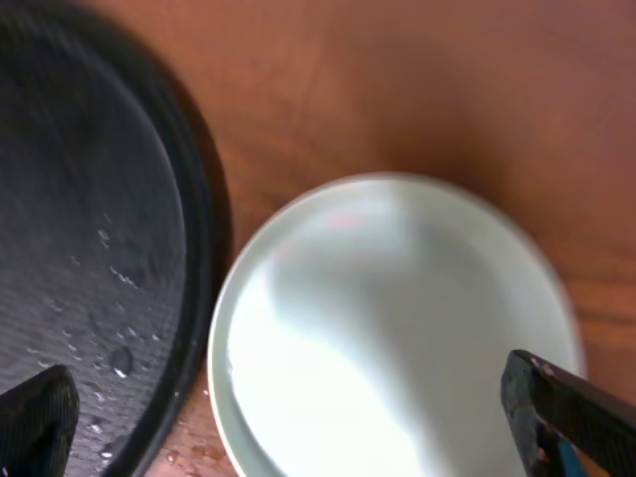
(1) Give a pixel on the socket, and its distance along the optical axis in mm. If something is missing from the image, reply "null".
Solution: null
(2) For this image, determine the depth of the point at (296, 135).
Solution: 262 millimeters
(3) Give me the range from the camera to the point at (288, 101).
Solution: 266 millimeters
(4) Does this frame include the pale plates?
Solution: Yes
